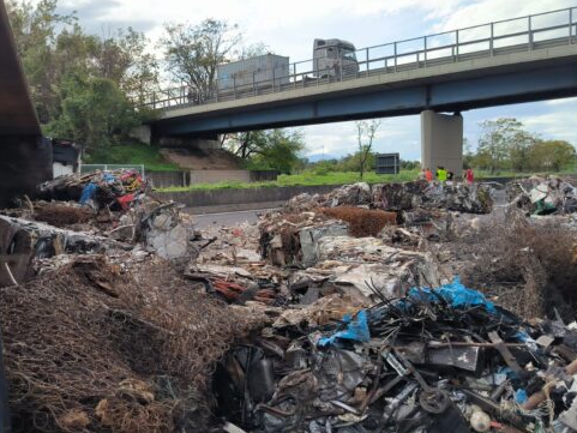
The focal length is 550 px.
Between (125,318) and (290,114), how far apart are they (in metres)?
33.2

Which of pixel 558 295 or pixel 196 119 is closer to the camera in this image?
pixel 558 295

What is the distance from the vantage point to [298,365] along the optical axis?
13.0 feet

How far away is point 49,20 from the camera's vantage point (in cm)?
4362

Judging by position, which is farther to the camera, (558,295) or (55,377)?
(558,295)

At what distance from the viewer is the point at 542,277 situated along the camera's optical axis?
623 cm

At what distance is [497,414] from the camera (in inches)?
141

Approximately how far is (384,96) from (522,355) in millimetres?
28385

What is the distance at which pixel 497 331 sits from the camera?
429cm

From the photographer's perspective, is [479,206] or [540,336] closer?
[540,336]

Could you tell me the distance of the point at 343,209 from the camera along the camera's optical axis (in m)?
12.2

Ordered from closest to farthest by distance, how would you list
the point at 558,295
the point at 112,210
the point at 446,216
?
1. the point at 558,295
2. the point at 112,210
3. the point at 446,216

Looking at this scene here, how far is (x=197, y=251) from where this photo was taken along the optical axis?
8.30 metres

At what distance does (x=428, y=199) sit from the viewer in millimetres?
19161

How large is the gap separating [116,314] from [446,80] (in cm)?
2789

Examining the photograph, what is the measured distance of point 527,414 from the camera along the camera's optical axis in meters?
3.57

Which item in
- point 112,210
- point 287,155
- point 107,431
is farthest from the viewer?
point 287,155

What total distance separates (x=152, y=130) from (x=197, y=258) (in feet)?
134

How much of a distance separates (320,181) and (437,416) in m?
37.0

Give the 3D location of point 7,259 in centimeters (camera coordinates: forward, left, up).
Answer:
(344, 182, -28)

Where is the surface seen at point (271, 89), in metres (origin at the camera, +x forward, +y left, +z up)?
(36.20, 1.13, 8.28)

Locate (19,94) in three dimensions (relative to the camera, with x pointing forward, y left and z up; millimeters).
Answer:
(4049, 2039, 931)

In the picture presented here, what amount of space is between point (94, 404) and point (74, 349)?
357 millimetres
